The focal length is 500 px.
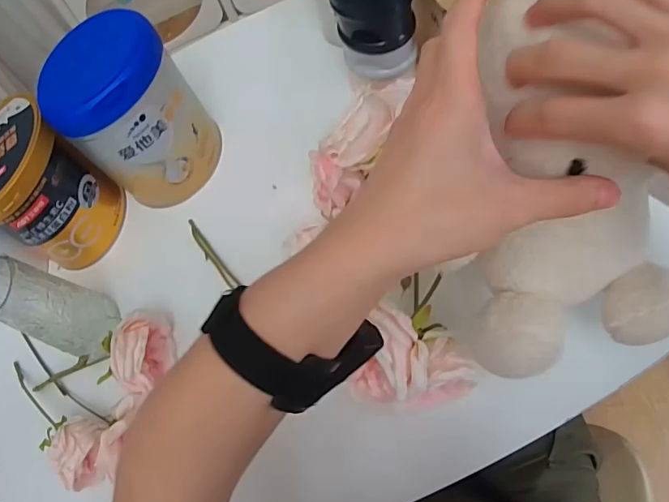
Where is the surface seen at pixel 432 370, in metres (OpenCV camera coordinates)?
(0.072, 0.089, 0.357)

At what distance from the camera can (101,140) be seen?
1.299ft

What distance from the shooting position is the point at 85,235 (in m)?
0.484

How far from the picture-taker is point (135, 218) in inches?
21.30

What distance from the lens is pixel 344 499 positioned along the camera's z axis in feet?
1.261

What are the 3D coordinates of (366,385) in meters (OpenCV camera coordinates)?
(0.022, 0.099, 0.359)

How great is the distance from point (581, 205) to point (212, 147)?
1.316ft

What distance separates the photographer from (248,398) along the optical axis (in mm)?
221

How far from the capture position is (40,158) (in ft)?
1.275

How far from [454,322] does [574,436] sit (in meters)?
0.301

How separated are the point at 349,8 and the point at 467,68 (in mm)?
233

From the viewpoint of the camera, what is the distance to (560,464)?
1.676 feet

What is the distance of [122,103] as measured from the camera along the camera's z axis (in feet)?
1.234

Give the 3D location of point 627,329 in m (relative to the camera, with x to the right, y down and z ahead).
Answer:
(0.207, 0.058, 0.309)

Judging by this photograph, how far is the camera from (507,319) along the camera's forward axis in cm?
30.5
